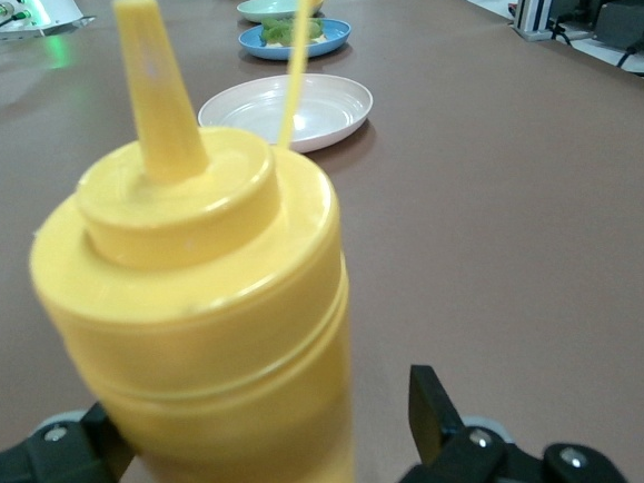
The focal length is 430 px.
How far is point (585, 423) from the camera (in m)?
0.205
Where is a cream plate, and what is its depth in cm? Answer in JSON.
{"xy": [336, 104], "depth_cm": 52.3}
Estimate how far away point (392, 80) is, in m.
0.594
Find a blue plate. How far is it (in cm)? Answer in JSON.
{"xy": [257, 48], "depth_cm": 69.6}
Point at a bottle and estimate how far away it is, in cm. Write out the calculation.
Location: (190, 274)
Endpoints: (34, 245), (340, 235)
Span in the image = √((340 − 34)² + (245 − 235)²) = 306 px
Real span ≈ 6.1 cm
Distance = focal length × real span / span in the image = 430 × 6.1 / 306 = 8.6 cm
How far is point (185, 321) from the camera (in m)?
0.073
